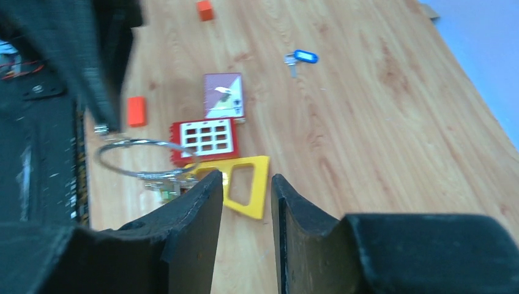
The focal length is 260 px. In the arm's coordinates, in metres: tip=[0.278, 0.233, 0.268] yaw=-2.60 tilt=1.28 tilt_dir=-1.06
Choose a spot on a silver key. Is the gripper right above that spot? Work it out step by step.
Silver key: at (291, 60)
Going straight down, the gripper lands at: (237, 225)
Offset right in the picture ~ 0.093 m
Offset up in the picture ~ 0.299 m
Picture right, in the arm's axes = (cos(yaw), sin(yaw)) = (cos(-2.60), sin(-2.60)) = (-0.857, -0.516)
Picture up, in the arm's axes = (-sin(yaw), cos(yaw)) = (0.516, -0.857)
Move = offset right * picture right + offset up * picture up = 0.093 * (-0.857, -0.516) + 0.299 * (0.516, -0.857) = (0.075, -0.304) m
New position = tip + move = (0.278, 0.233) + (0.075, -0.304) = (0.353, -0.071) m
Distance to move = sqrt(0.075**2 + (-0.304)**2) = 0.313 m
Lined up (within 0.02 m)? 0.313 >= 0.02, so no
